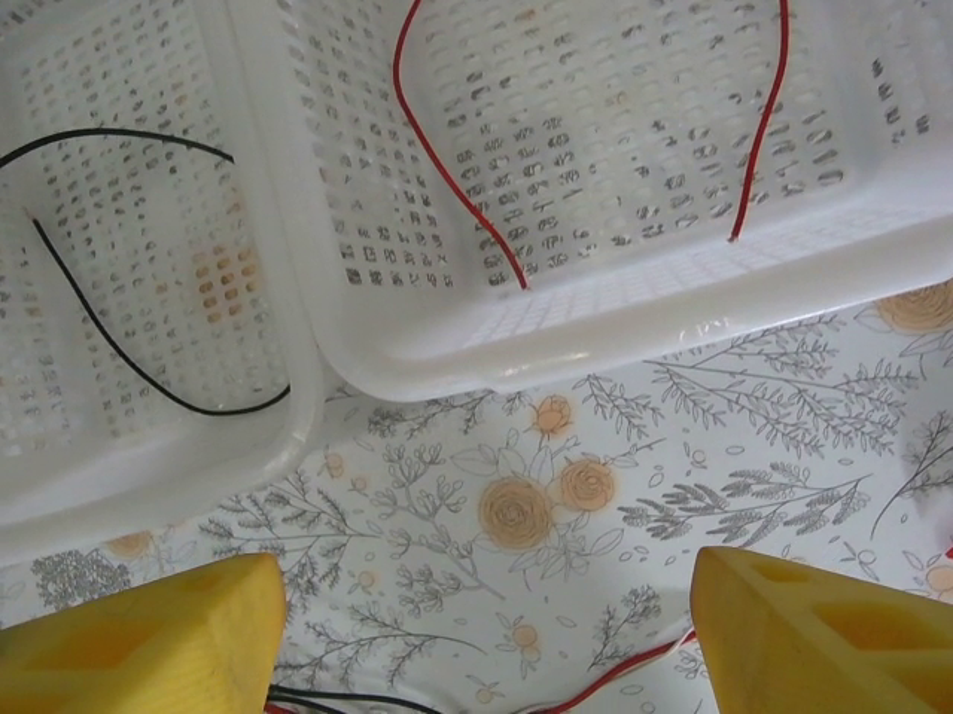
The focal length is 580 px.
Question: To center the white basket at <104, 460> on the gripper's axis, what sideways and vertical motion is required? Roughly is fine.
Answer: 24 cm to the left, 15 cm down

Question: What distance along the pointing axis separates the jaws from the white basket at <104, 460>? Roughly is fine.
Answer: 24 cm

